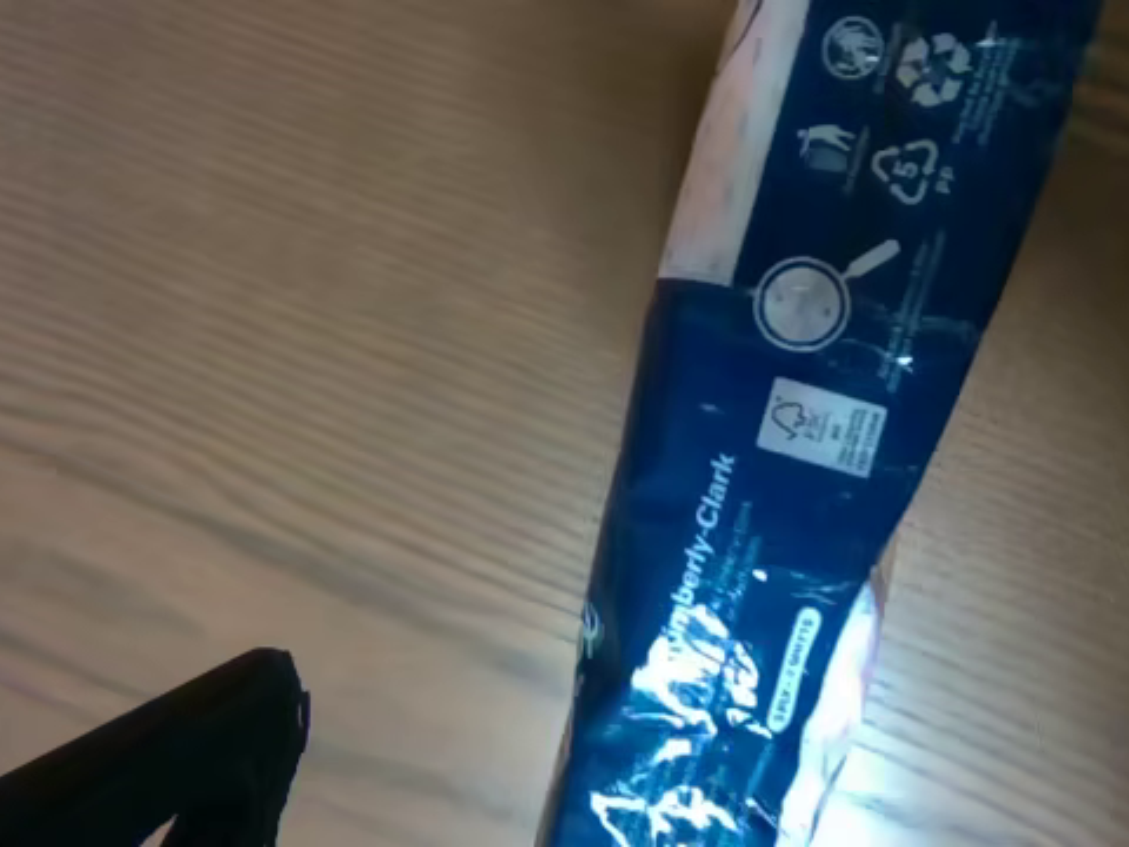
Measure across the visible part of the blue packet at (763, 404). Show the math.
Real size ≈ 5.9 cm
Edge pixels: (639, 366), (929, 457)
Size in the image = √((929 - 639)² + (457 - 366)²) = 304 px
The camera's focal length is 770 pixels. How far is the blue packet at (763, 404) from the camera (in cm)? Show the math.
Depth = focal length · real size / size in the image = 770 · 5.9 / 304 = 14.9 cm
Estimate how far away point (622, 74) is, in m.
0.212
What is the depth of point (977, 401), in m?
0.208
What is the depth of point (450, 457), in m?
0.234
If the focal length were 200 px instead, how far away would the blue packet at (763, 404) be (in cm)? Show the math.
Depth = focal length · real size / size in the image = 200 · 5.9 / 304 = 3.9 cm
